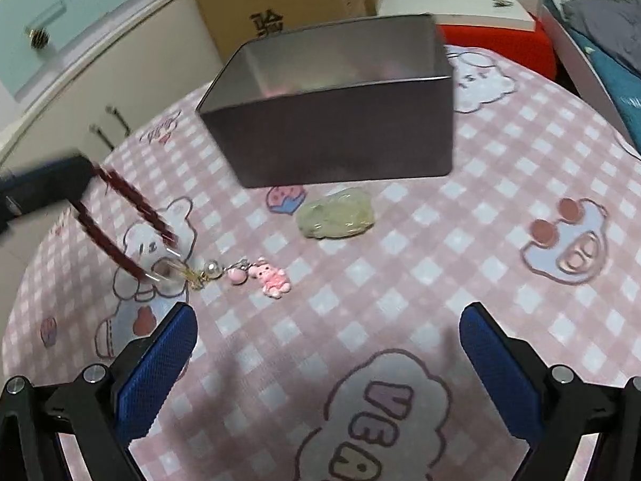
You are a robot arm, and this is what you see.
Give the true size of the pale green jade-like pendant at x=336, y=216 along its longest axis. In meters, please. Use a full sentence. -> The longest side of the pale green jade-like pendant at x=336, y=216 is approximately 0.043 m.
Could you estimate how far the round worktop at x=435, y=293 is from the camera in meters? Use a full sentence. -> By my estimate, the round worktop at x=435, y=293 is 0.147 m from the camera.
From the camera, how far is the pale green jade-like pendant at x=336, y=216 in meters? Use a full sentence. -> The camera sees the pale green jade-like pendant at x=336, y=216 at a depth of 0.179 m.
